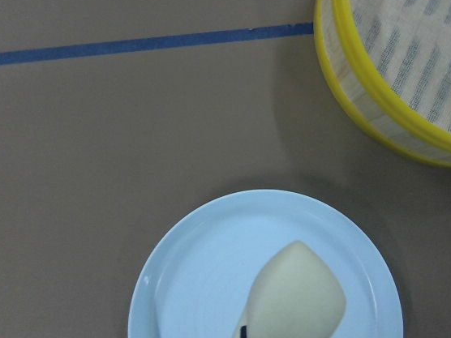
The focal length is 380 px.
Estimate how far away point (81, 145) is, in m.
0.28
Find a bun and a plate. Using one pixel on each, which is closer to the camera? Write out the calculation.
Bun: pixel (301, 296), depth ≈ 15.6 cm
Plate: pixel (195, 282), depth ≈ 26.3 cm
Depths: 15.6 < 26.3
Closer: bun
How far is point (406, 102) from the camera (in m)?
0.27
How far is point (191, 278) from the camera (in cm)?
26.3
